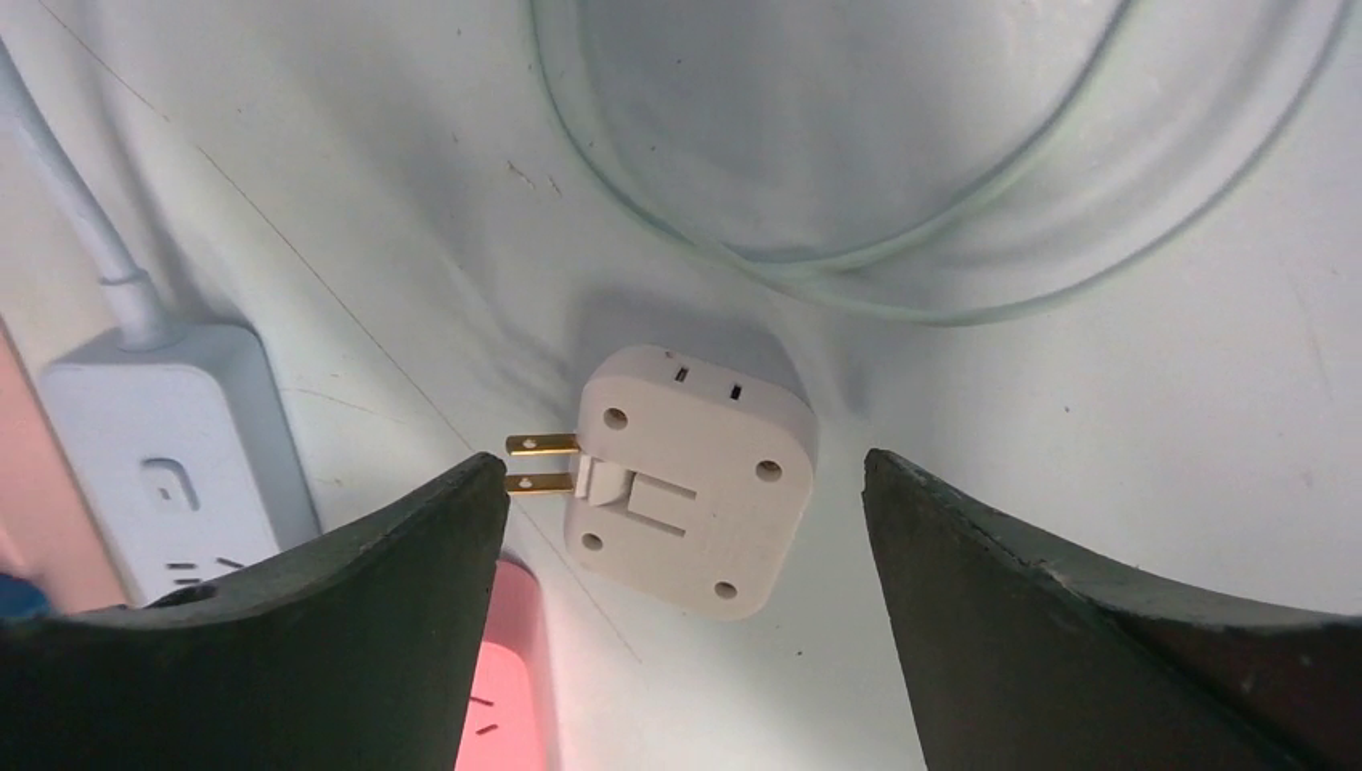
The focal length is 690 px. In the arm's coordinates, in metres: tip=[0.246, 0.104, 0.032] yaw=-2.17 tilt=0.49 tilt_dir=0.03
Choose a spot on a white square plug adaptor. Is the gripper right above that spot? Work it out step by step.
White square plug adaptor: pixel (688, 482)
Going straight down, the gripper lands at: (688, 460)
Gap right in the picture ~ 0.000 m
Gap up in the picture ~ -0.006 m
Picture right, in the arm's axes = (cos(yaw), sin(yaw)) = (cos(-2.17), sin(-2.17)) = (-0.564, -0.826)
Picture up, in the arm's axes = (-sin(yaw), cos(yaw)) = (0.826, -0.564)
Move = gap right * picture right + gap up * picture up = 0.000 * (-0.564, -0.826) + (-0.006) * (0.826, -0.564) = (-0.005, 0.003) m
Target = tip + move = (0.246, 0.104) + (-0.005, 0.003) = (0.241, 0.107) m
Length of the move = sqrt((-0.005)**2 + 0.003**2) = 0.006 m
Lined up (within 0.02 m)? 0.006 < 0.02, so yes
